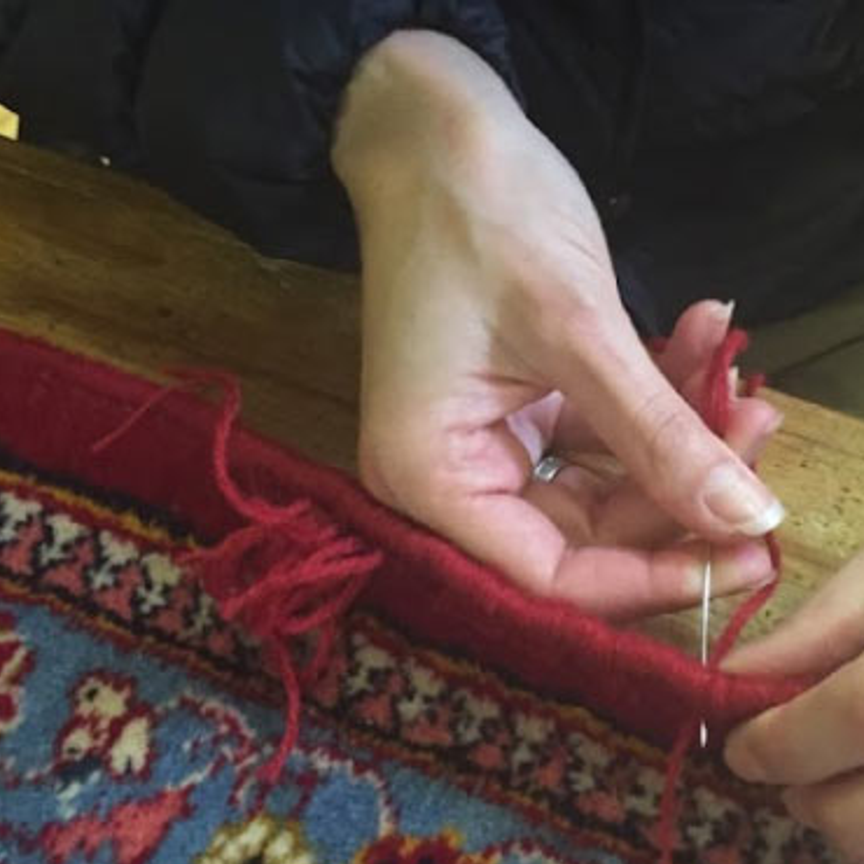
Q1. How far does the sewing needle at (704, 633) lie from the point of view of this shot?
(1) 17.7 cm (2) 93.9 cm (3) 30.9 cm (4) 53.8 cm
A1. 4

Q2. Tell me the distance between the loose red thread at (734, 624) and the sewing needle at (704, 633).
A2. 0.7 cm

